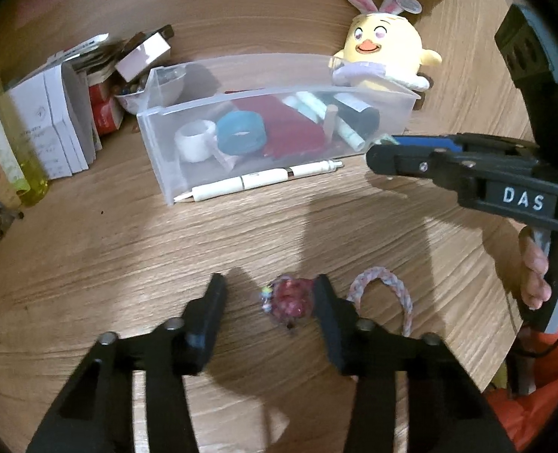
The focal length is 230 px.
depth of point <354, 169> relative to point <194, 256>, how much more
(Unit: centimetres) 6.8cm.
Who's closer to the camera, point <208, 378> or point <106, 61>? Point <208, 378>.
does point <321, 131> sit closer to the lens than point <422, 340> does No.
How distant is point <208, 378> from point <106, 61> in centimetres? 33.6cm.
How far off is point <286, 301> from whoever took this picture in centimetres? 11.8cm.
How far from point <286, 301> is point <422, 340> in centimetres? 7.2cm.
